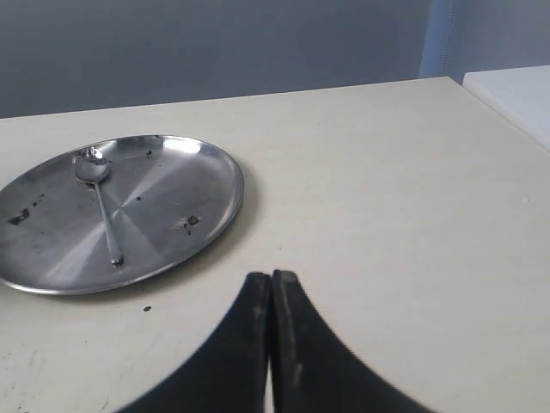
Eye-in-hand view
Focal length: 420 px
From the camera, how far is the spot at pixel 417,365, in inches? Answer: The depth is 11.2in.
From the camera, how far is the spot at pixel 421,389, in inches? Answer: The depth is 10.7in.
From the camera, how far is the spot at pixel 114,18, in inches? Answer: The depth is 30.2in.
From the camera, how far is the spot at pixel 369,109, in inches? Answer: The depth is 24.0in.
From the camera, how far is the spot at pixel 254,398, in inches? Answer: The depth is 2.4in.
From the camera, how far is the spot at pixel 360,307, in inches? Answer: The depth is 12.8in.
